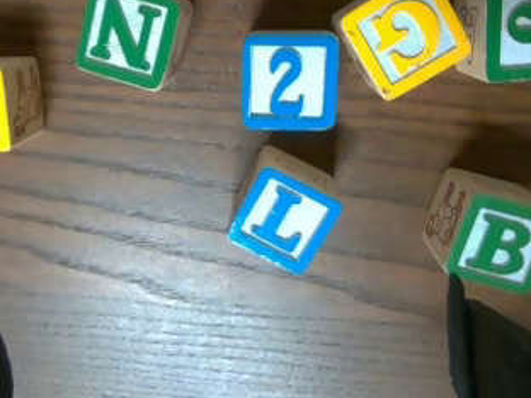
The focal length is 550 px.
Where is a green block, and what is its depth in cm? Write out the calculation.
Pixel: (511, 230)
Endpoints: (489, 285), (520, 204)
Size in the image = sqrt((520 - 489)^2 + (285 - 204)^2) = 87 px
Physical size: about 2.9 cm
Distance = focal length * physical size / size in the image = 550 * 2.9 / 87 = 18.3 cm
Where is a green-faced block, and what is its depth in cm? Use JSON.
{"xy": [137, 24], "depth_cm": 17.4}
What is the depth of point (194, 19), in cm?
20.2
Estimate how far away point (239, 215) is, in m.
0.188
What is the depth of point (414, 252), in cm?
21.7
